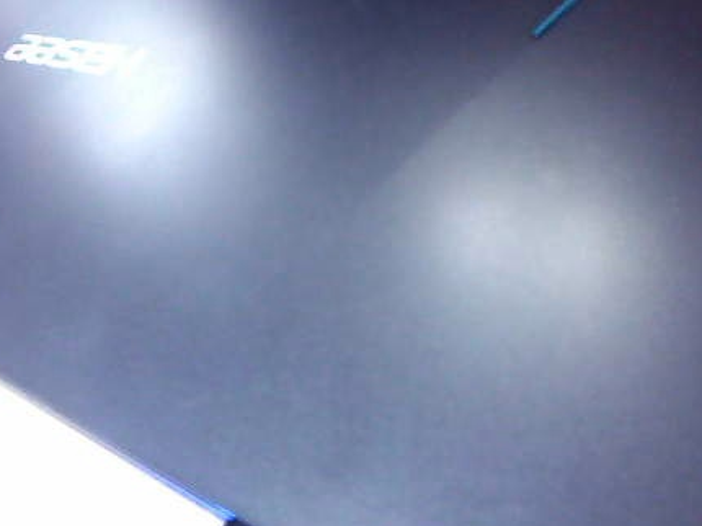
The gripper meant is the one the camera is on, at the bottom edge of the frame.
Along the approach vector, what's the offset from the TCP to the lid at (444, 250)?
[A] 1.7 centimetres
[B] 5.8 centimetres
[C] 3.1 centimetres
C
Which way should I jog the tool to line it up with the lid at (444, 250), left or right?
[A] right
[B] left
A
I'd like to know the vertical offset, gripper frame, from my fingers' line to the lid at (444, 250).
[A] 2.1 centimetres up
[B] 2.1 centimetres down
A
